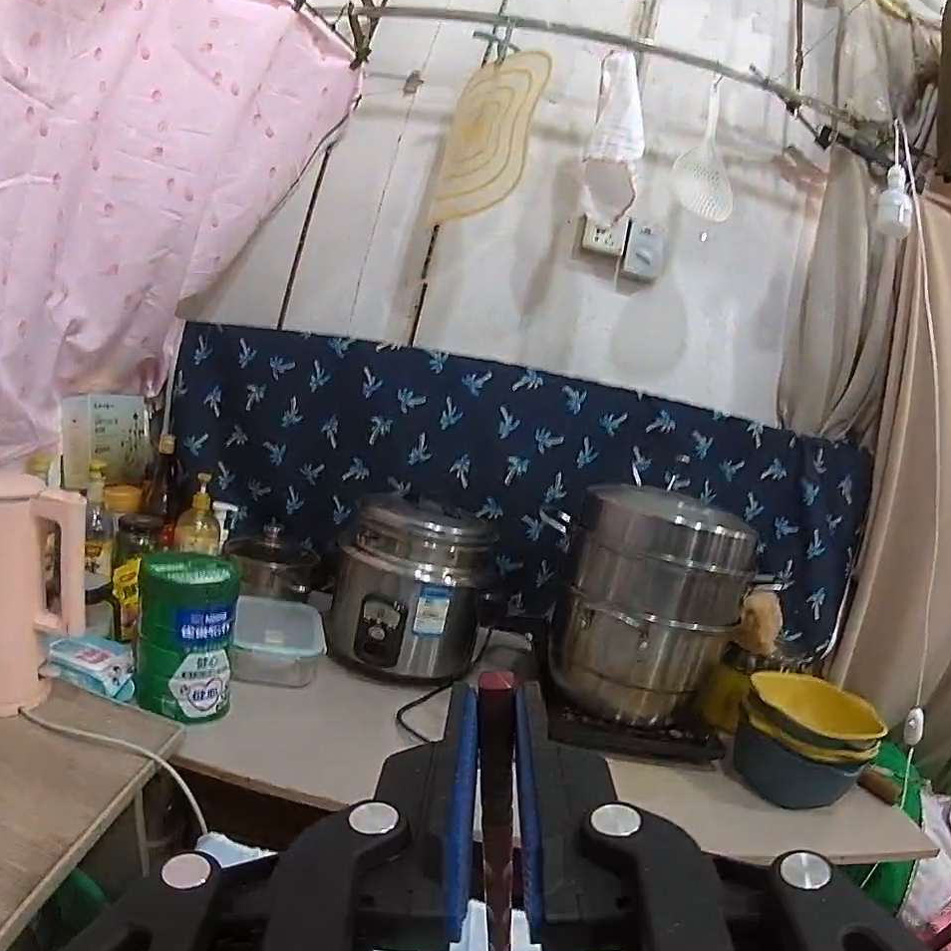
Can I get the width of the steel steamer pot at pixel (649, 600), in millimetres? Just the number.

269

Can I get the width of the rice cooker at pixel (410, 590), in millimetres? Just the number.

219

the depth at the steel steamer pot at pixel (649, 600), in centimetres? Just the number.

80.4

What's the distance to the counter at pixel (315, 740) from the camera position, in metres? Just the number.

0.712

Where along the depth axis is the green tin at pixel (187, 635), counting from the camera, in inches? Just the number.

24.6

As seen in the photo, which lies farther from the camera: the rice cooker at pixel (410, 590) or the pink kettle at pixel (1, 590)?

rice cooker

